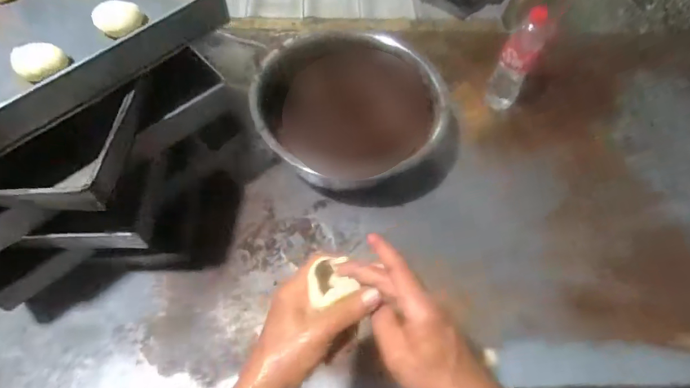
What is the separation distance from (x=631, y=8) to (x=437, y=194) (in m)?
1.332

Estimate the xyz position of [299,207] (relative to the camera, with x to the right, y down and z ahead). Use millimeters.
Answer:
(-86, 26, 771)

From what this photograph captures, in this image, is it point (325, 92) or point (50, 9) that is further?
point (325, 92)

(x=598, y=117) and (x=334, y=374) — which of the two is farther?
(x=598, y=117)

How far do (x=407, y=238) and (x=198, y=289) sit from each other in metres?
0.401

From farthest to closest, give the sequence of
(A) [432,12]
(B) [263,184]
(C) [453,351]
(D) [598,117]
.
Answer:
(A) [432,12]
(D) [598,117]
(B) [263,184]
(C) [453,351]

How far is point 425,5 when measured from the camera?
234.5cm

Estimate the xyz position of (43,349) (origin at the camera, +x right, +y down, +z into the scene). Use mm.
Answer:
(-459, 237, 630)

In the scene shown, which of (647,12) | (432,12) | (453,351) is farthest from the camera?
(432,12)

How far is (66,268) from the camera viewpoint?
2.066ft

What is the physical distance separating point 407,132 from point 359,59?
169mm

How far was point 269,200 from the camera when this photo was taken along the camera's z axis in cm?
79.4

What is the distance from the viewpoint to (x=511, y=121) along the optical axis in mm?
928

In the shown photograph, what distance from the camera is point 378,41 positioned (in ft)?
2.615

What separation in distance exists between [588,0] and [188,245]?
1.927m

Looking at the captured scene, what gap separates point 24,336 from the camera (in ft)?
2.086

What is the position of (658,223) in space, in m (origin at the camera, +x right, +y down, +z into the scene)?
(0.606, 0.057, 0.799)

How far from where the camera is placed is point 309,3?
2286 millimetres

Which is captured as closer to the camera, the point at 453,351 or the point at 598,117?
the point at 453,351

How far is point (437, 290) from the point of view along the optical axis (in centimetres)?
82.4

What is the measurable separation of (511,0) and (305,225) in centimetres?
200.2

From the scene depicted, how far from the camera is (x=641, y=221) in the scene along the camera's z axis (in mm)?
816

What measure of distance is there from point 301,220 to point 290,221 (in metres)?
0.025
